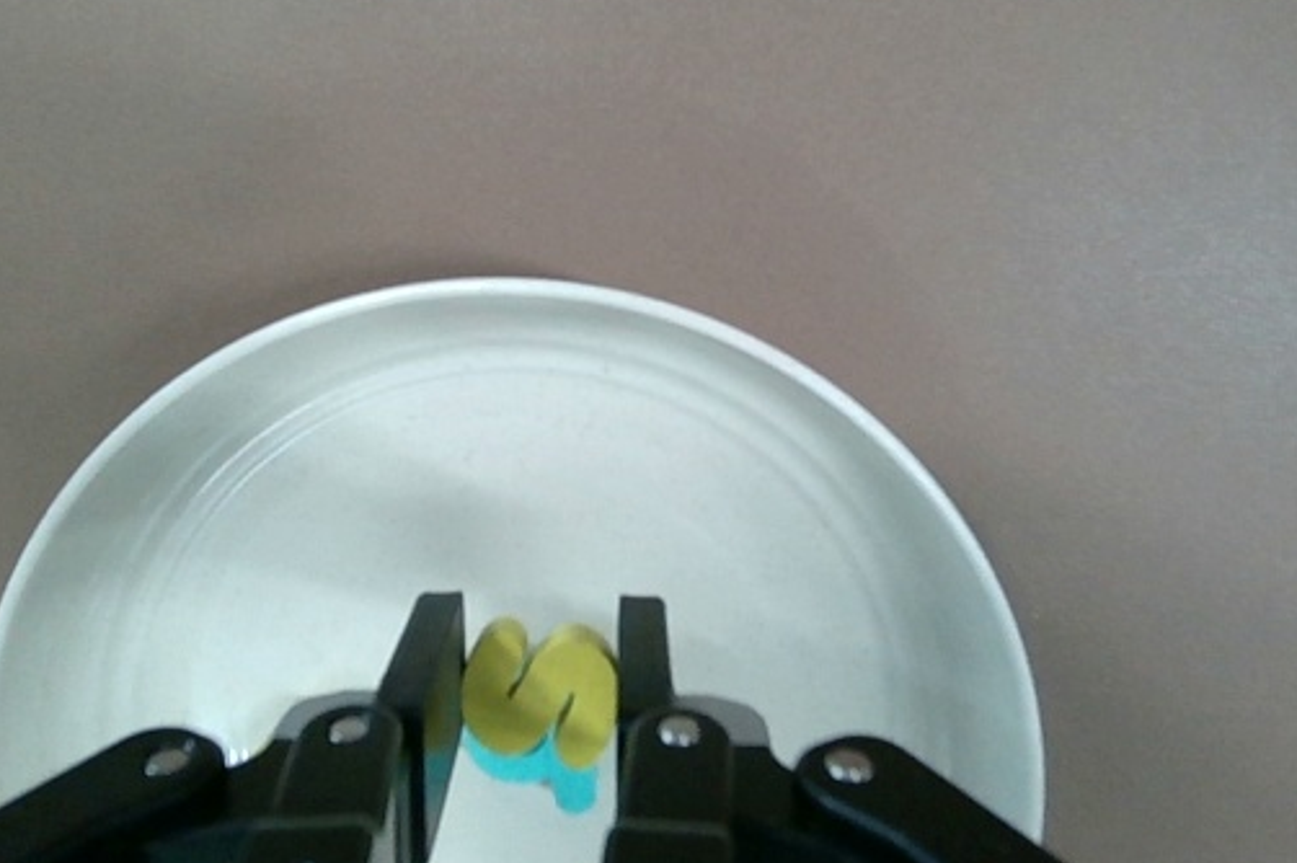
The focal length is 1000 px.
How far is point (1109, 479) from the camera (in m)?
0.20
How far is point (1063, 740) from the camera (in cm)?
20.7
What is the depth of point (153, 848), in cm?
10.1
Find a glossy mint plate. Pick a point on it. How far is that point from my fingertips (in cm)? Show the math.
Where the fingertips would meet: at (545, 660), depth ~ 16.4 cm
Glossy mint plate: at (543, 448), depth ~ 19.5 cm
Ahead = object depth - fingertip depth = 19.5 - 16.4 = 3.1 cm
Right of the fingertips ~ -0.2 cm
Down from the fingertips ~ -3.0 cm
Distance = sqrt(ahead**2 + right**2 + down**2) = sqrt(3.1**2 + (-0.2)**2 + (-3.0)**2) = 4.3 cm
